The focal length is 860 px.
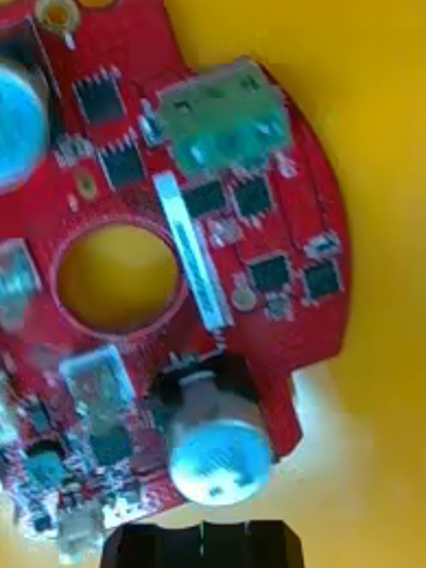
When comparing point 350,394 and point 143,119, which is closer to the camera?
point 143,119

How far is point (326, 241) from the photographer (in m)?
0.137

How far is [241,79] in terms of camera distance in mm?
121

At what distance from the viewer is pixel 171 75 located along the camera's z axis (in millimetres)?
122

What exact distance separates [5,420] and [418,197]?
0.076m

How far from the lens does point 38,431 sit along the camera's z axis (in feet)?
0.479

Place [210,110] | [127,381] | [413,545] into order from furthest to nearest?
[413,545] → [127,381] → [210,110]

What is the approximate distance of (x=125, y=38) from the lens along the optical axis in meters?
0.119

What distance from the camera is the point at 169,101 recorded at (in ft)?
0.398

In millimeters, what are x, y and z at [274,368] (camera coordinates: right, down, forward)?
(10, 14, 148)

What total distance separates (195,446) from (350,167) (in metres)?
0.049

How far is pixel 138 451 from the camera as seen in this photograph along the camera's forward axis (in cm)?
14.9

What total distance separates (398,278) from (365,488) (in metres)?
0.046

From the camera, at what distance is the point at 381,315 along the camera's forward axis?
0.490 ft

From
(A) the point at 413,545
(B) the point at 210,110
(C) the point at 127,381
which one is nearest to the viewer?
(B) the point at 210,110

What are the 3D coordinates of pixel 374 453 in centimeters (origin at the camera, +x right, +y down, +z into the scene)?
(3.0, 3.1, 16.5)

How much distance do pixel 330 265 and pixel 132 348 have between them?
0.113 ft

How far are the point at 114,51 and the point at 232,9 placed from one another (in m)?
0.018

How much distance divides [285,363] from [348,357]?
0.013 meters

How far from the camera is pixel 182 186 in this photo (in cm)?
12.8

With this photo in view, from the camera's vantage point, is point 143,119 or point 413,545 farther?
point 413,545

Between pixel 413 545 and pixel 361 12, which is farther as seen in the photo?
pixel 413 545

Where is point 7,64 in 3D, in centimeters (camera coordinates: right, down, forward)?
(-2.6, -2.7, 10.4)
